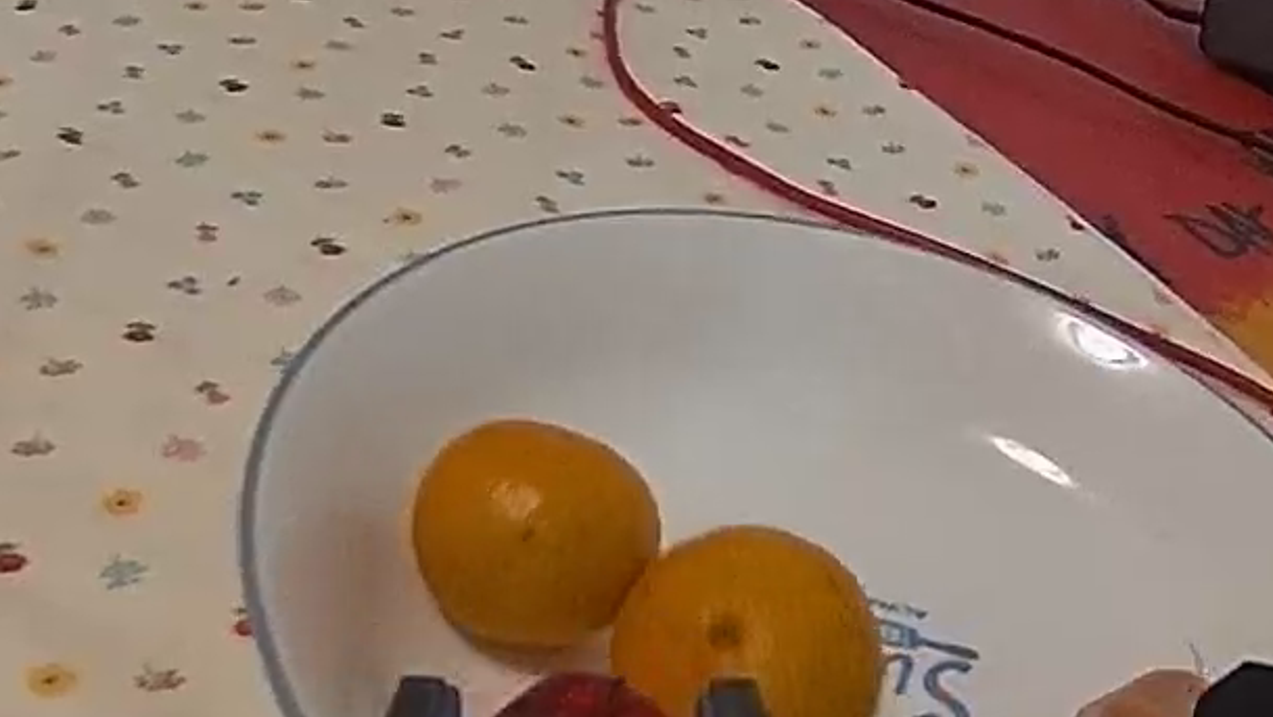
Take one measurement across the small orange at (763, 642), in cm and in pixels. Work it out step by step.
Real size ≈ 4.0 cm
Edges: (630, 594), (881, 686)
Size in the image = √((881 - 630)² + (686 - 594)²) = 267 px
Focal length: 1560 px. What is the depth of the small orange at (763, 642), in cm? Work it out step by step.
Depth = focal length × real size / size in the image = 1560 × 4.0 / 267 = 23.4 cm
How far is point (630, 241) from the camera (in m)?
0.314
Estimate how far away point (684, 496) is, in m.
0.298
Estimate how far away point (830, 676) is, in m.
0.222
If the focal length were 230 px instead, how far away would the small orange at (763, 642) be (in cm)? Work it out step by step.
Depth = focal length × real size / size in the image = 230 × 4.0 / 267 = 3.4 cm
